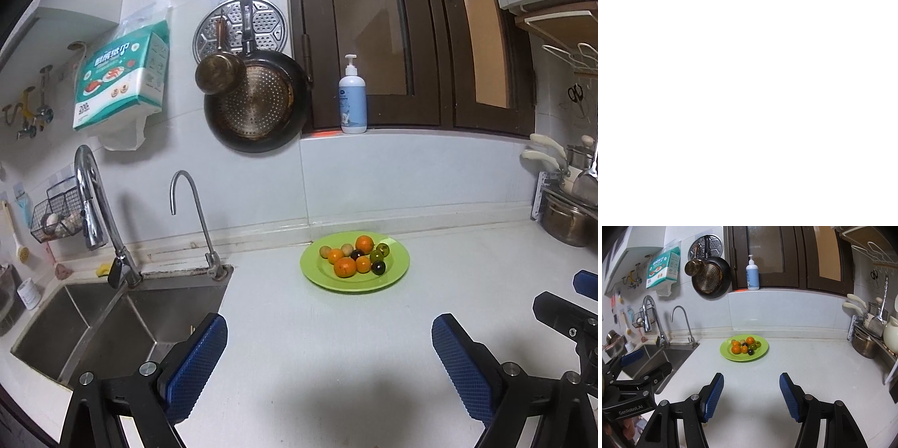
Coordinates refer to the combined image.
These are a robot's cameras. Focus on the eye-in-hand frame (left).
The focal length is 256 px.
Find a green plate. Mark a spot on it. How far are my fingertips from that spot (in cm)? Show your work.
Where the fingertips would meet: pixel (329, 310), depth ≈ 13.1 cm
Green plate: pixel (395, 275), depth ≈ 44.7 cm
Ahead = object depth - fingertip depth = 44.7 - 13.1 = 31.6 cm
Right of the fingertips ≈ 11.8 cm
Down from the fingertips ≈ 2.3 cm
Total distance = sqrt(ahead^2 + right^2 + down^2) = sqrt(31.6^2 + 11.8^2 + 2.3^2) = 33.8 cm
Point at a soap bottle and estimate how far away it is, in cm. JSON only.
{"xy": [353, 99], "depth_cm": 48.2}
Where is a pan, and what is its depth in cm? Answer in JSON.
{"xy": [255, 103], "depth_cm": 42.6}
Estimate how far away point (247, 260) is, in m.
0.572
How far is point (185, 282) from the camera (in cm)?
52.8
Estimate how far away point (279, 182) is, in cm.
55.3
